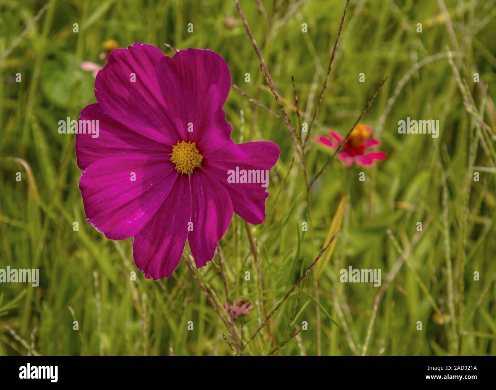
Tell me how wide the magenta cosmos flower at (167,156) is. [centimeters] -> 7.7 centimeters
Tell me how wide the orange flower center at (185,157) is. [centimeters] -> 1.1 centimeters
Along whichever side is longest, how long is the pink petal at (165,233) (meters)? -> 0.036 meters
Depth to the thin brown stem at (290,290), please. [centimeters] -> 26.4 centimeters
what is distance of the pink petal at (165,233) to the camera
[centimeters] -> 26.6 centimeters
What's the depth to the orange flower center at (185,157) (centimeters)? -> 26.8 centimeters
